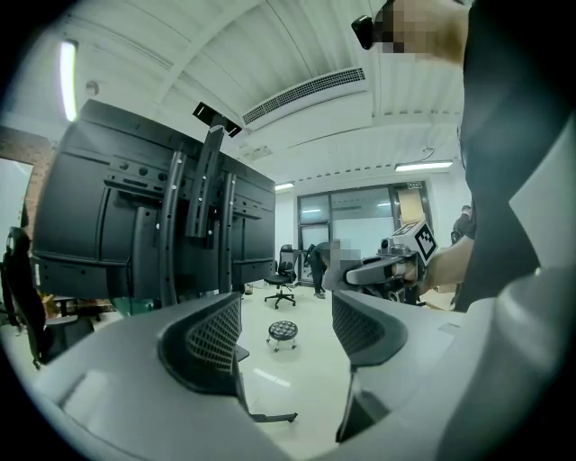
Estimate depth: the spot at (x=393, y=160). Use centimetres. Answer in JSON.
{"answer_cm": 242.8}
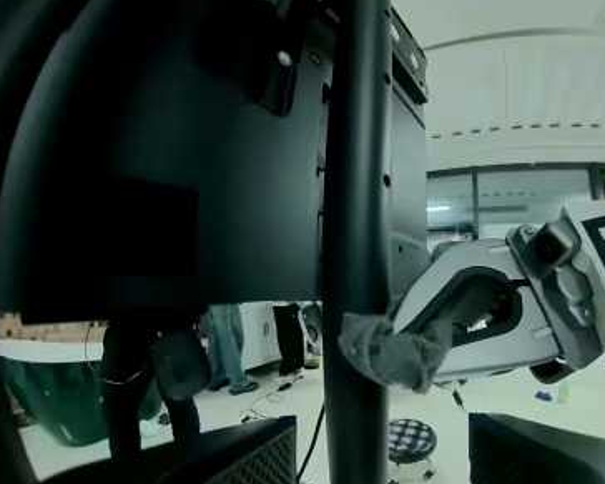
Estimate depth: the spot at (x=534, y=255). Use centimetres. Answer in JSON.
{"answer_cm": 11.3}
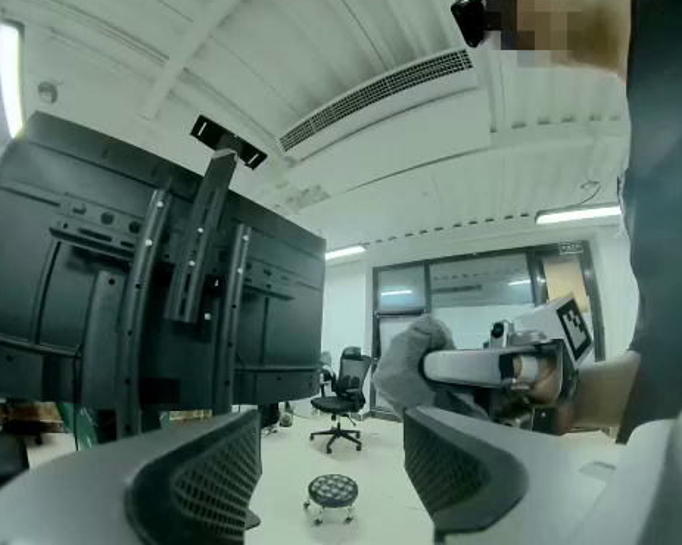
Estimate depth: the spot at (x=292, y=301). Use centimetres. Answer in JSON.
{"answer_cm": 81.5}
